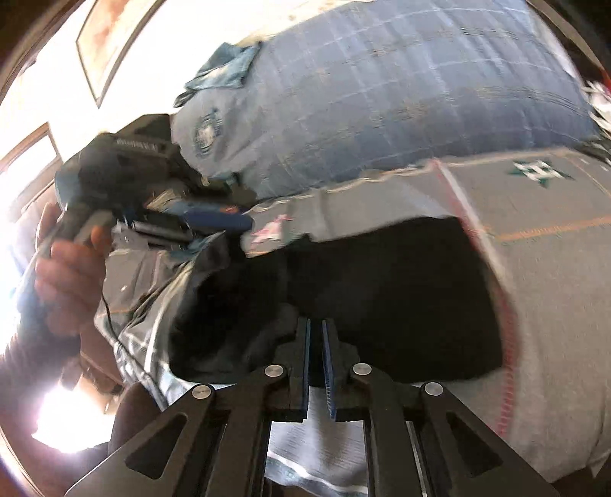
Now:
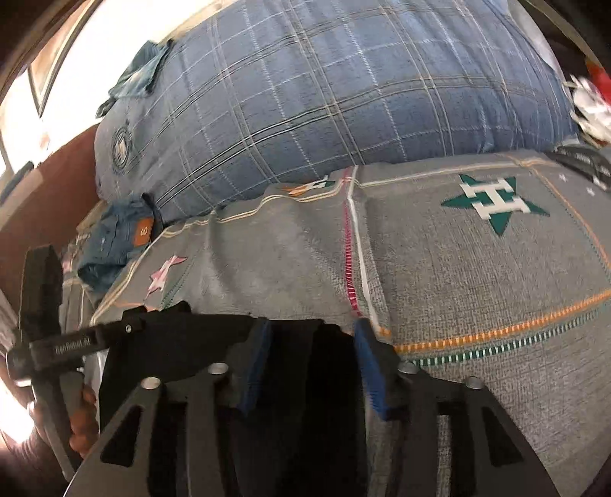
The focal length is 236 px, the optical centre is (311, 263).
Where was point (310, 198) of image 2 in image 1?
[409, 174]
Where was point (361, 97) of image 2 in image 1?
[435, 102]
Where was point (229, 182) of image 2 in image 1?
[325, 166]
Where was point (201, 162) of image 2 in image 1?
[298, 148]
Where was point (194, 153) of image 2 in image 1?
[291, 139]
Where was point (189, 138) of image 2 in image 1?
[285, 126]
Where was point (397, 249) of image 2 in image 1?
[484, 195]
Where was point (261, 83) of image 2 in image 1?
[354, 86]
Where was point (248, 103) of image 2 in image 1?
[344, 101]
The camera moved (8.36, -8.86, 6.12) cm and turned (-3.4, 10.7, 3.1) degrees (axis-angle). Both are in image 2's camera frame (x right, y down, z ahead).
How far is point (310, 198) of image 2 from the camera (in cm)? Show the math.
Same point in image 1: (409, 174)
Lens distortion: too large to triangulate
Depth by eye: about 29.1 cm
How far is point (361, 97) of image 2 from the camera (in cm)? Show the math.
Same point in image 1: (435, 102)
Lens distortion: too large to triangulate
Depth by eye: about 28.6 cm
